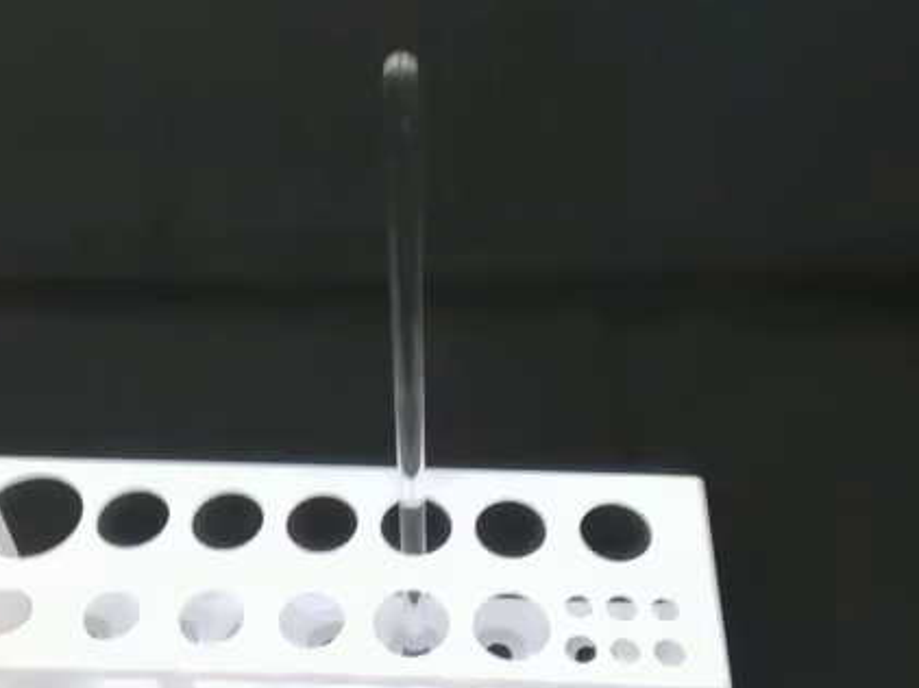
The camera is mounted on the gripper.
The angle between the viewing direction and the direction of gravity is 40°.
